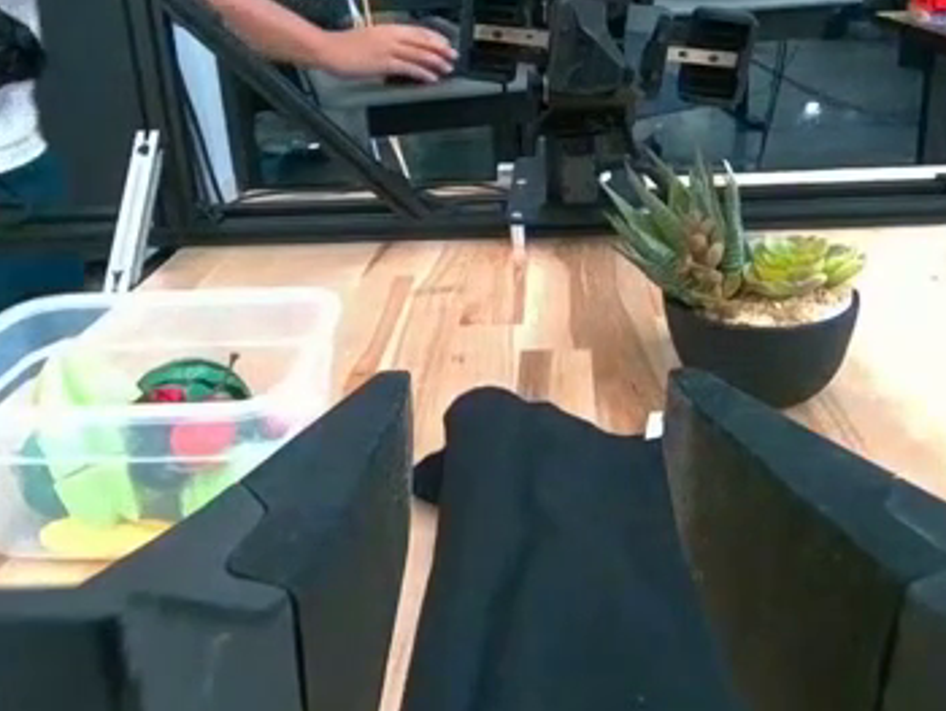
Break down the path from the hand to the container at [68, 466] into its three gripper-frame parts.
Answer: The move that takes the tool tip to the container at [68, 466], in its own frame, is 0.172 metres to the left, 0.147 metres down and 0.203 metres forward.
What forward distance along the gripper's axis separates the fingertips from the black cloth at [568, 650]?
Answer: Moving straight along its axis, the tool tip reaches the level of the black cloth at [568, 650] after 0.141 metres.
Up or down, in the image from the gripper's camera, to point the fingers at the black cloth at [568, 650]?
Answer: In the wrist camera frame, the gripper points at the black cloth at [568, 650] by going down.
left shift needed to align gripper with the black cloth at [568, 650]? Reply YES or NO.
Answer: NO
